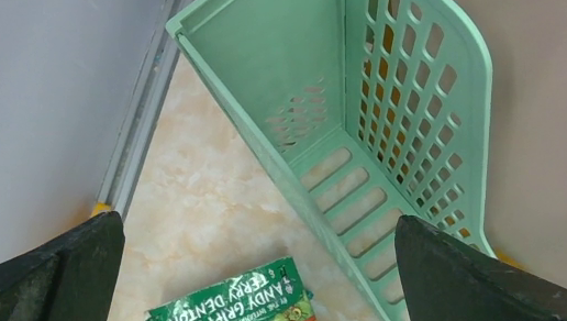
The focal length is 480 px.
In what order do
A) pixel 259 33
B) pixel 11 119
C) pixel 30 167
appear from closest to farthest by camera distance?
pixel 259 33 < pixel 11 119 < pixel 30 167

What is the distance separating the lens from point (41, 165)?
415mm

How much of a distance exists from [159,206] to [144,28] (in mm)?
217

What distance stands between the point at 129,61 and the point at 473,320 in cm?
49.1

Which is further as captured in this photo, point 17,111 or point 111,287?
point 17,111

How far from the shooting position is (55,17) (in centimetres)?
39.4

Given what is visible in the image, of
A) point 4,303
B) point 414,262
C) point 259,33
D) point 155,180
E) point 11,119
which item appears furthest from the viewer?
point 155,180

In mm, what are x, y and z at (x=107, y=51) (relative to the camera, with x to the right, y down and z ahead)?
(-181, -112, 476)

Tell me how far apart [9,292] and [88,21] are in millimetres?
412

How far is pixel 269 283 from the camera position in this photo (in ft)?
1.255

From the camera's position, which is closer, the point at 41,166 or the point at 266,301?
the point at 266,301

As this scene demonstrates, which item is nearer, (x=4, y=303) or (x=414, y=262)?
(x=4, y=303)

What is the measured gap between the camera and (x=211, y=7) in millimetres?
188

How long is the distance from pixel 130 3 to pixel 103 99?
0.348 ft

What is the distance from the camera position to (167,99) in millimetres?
478

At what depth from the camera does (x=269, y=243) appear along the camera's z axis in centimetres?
42.7

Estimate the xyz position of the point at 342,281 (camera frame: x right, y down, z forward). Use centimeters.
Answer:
(5.0, 10.4, 41.0)

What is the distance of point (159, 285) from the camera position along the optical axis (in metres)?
0.430

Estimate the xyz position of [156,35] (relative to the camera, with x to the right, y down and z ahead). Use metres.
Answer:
(-0.149, -0.146, 0.548)

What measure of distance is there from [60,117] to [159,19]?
18.9cm

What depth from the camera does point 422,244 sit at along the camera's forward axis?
0.414 feet

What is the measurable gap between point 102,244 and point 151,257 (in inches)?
12.82

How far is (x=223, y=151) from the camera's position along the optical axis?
0.455 metres
